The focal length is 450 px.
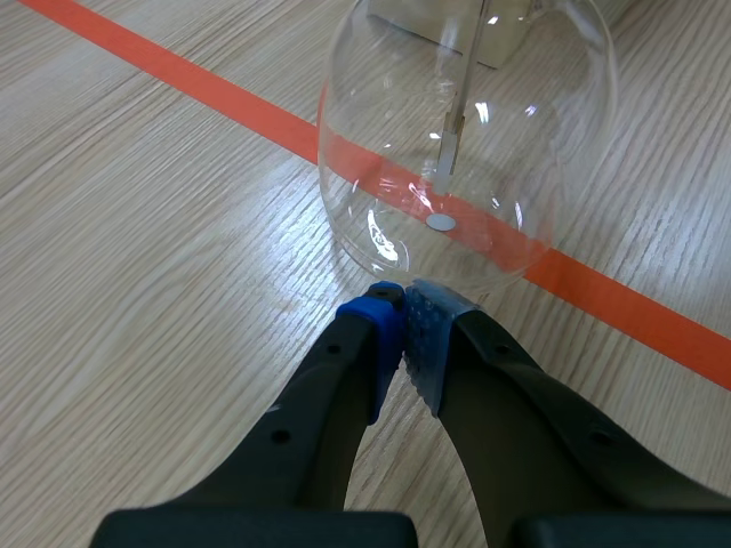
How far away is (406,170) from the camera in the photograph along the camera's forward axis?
8.13 inches

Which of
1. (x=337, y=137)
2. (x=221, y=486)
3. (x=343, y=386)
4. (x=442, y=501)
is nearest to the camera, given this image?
(x=221, y=486)

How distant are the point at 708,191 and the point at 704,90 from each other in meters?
0.070

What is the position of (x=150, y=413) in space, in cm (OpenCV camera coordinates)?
(-7.7, 4.6, 15.6)

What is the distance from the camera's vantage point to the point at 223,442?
0.152m

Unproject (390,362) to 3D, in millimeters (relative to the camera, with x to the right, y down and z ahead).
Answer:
(6, 24, 137)

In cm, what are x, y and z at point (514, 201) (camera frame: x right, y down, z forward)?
(6.4, -3.6, 19.9)

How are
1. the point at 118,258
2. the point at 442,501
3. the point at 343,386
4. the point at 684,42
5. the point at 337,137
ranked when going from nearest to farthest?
the point at 343,386
the point at 442,501
the point at 118,258
the point at 337,137
the point at 684,42

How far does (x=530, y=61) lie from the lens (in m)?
0.243

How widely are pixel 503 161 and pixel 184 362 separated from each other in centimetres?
16.3

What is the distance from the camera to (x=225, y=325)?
171 millimetres

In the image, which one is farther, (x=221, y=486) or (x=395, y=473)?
(x=395, y=473)

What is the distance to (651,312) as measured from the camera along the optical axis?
17.3cm

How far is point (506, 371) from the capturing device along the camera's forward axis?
0.319 feet

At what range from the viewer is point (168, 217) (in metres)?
0.195

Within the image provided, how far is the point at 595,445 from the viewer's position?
7.7 cm

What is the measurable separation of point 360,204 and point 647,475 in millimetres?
150

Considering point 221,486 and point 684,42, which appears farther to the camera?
point 684,42

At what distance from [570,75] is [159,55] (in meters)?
0.224

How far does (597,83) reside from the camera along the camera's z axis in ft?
0.771

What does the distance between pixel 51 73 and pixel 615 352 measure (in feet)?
1.004

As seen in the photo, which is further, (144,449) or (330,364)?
(144,449)

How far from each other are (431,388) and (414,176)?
0.107 meters
